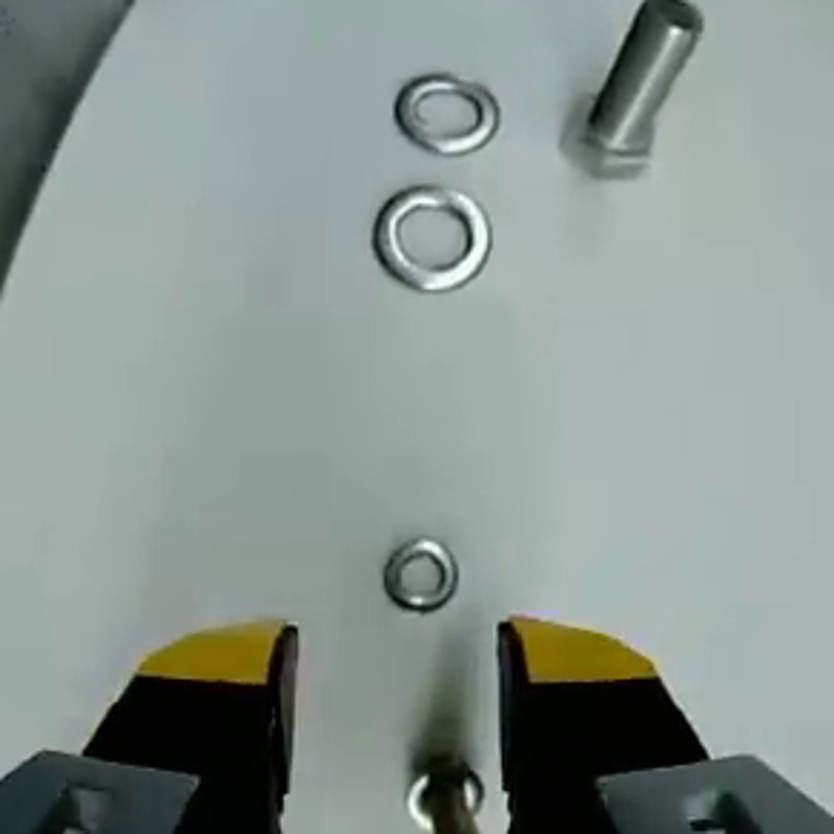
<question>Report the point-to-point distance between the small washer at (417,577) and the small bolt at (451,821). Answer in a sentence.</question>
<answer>The small bolt at (451,821) lies at a distance from the small washer at (417,577) of about 6.6 centimetres.</answer>
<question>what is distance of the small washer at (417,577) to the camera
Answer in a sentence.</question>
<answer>The depth of the small washer at (417,577) is 15.2 centimetres.</answer>
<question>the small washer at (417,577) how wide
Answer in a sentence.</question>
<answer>The small washer at (417,577) has a width of 2.0 centimetres.</answer>
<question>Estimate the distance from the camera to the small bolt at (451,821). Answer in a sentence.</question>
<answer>The distance between the lens and the small bolt at (451,821) is 10.8 centimetres.</answer>
